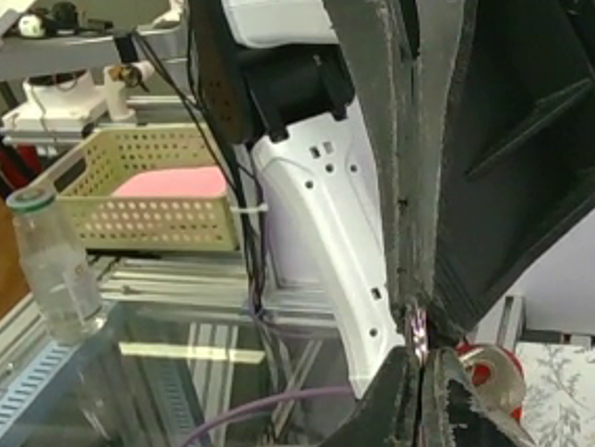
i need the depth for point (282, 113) 22.1 inches from the camera.
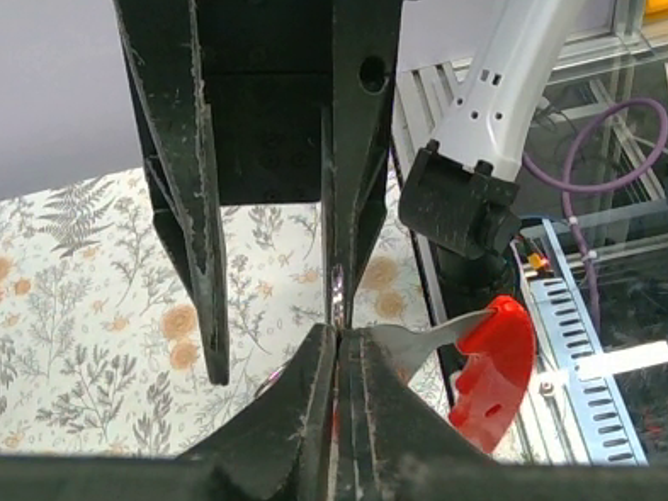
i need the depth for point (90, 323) 26.9 inches from the camera.
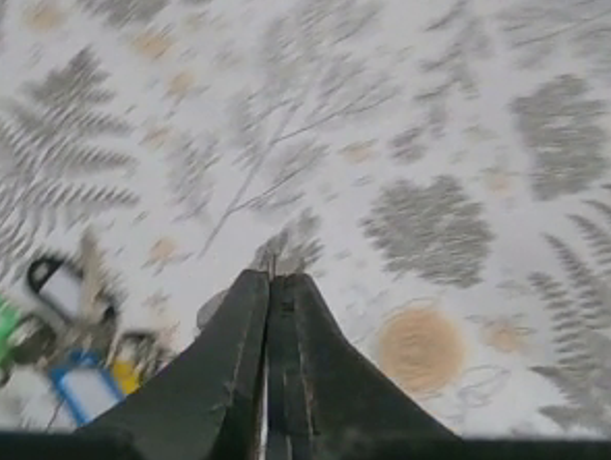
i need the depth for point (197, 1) 16.6 inches from the camera.
